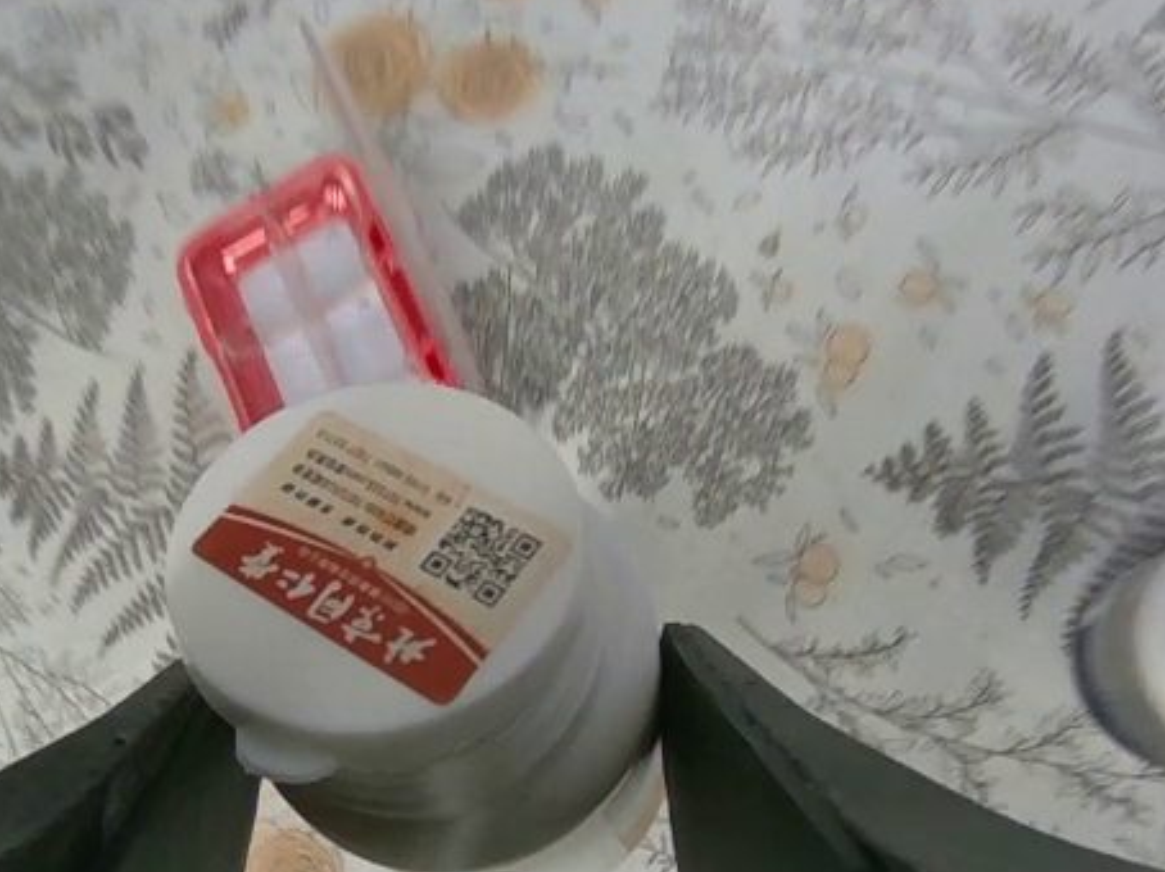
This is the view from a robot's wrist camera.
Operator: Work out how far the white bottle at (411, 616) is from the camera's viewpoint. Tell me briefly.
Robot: Depth: 3.9 inches.
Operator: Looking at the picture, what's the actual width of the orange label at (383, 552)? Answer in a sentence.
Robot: My estimate is 0.8 inches.
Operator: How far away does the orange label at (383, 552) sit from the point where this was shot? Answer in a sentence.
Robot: I'd estimate 4.0 inches.
